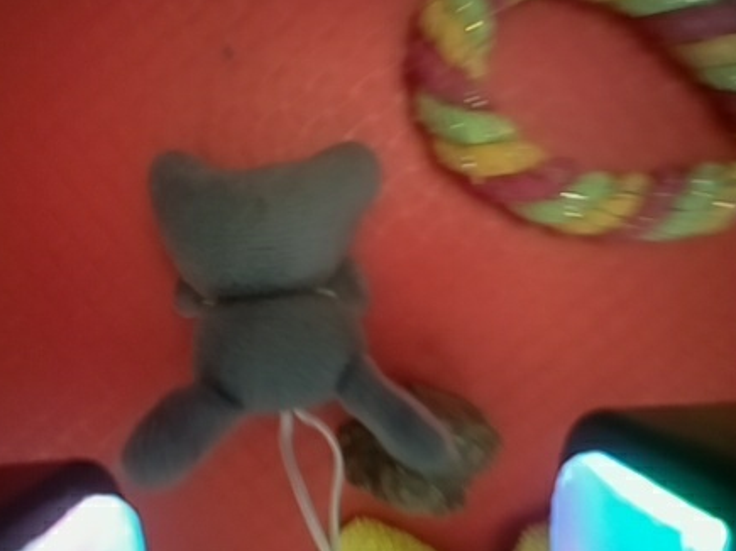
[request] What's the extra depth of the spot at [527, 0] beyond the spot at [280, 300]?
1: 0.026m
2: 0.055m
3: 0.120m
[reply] 1
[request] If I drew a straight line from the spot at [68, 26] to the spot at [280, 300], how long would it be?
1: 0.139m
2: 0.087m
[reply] 2
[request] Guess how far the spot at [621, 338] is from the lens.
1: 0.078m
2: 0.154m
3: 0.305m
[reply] 2
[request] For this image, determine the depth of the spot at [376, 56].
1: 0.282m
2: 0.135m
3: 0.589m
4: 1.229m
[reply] 2
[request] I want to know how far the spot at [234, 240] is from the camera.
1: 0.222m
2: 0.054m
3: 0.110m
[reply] 3
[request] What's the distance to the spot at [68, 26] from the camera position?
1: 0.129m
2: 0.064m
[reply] 1
